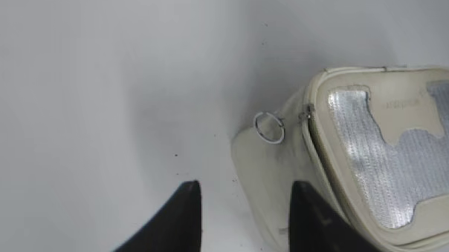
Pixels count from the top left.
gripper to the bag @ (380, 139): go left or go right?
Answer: Right
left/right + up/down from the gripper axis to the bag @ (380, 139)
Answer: Right 0.107 m, down 0.048 m
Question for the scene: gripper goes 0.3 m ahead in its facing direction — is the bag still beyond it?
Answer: No
